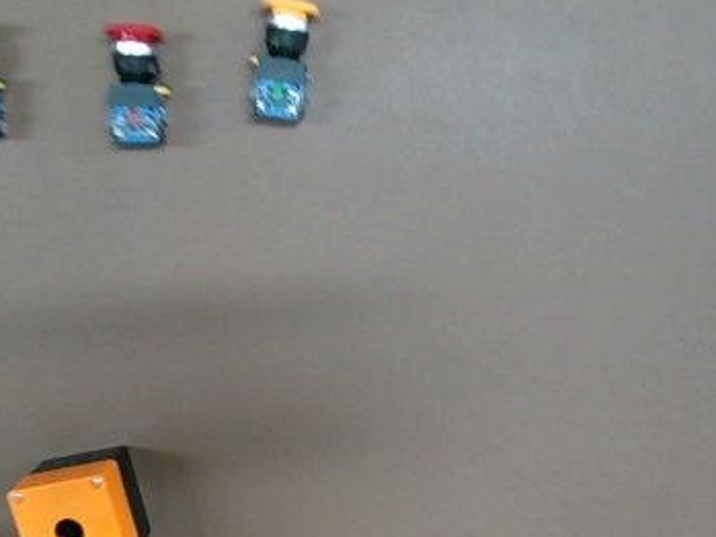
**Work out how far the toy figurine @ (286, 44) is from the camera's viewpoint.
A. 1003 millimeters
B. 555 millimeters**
B

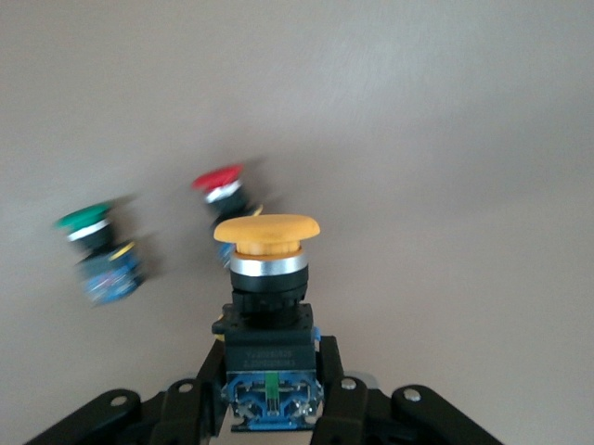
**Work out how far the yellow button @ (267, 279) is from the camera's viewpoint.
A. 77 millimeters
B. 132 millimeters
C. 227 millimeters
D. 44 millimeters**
B

